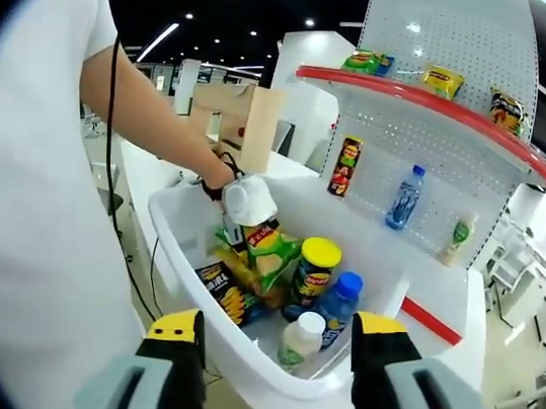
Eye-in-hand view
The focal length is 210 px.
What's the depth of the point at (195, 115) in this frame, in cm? It's about 141.3 centimeters away.
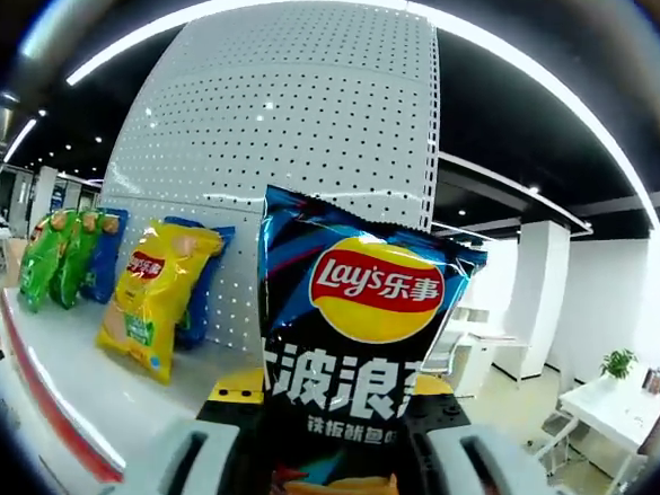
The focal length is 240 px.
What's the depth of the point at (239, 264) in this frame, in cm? It's about 33.6 centimeters away.
